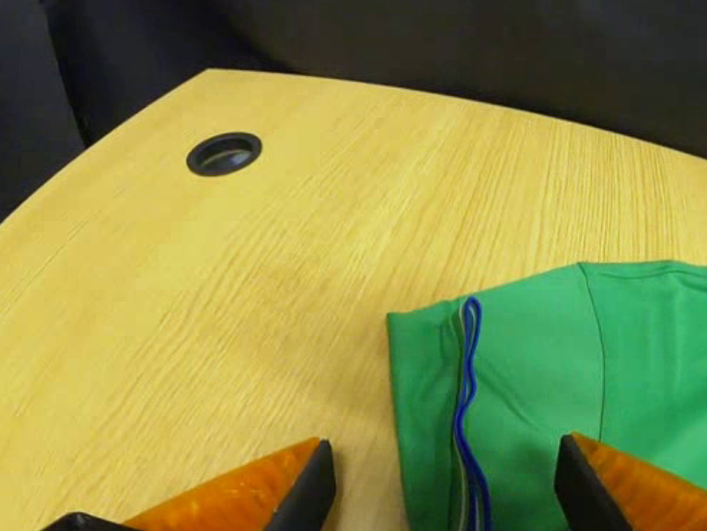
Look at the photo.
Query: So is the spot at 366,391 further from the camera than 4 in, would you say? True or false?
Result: true
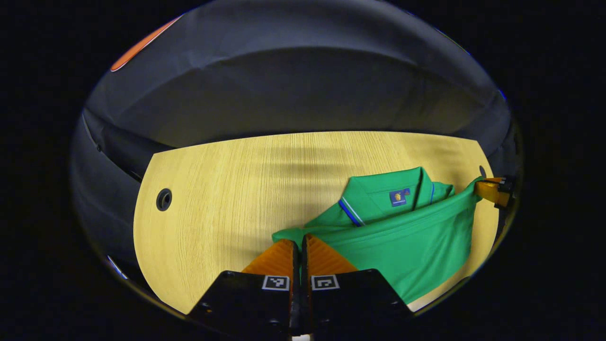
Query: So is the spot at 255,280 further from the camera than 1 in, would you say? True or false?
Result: true
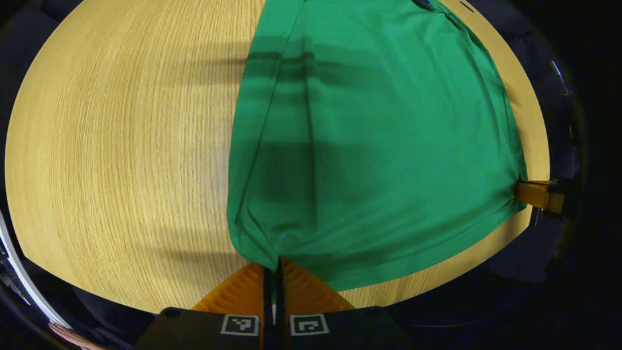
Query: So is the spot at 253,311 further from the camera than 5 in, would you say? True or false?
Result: false
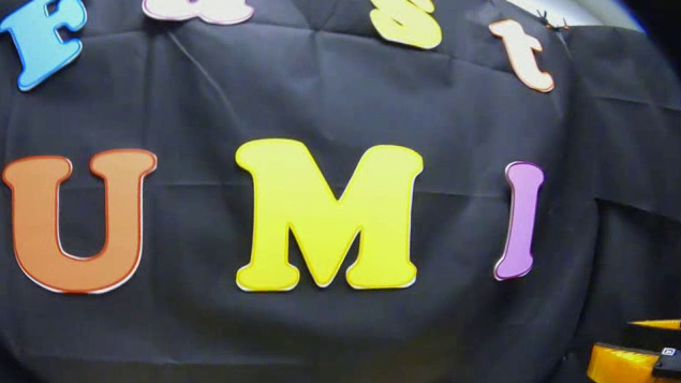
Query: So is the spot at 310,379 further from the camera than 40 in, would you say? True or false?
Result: false
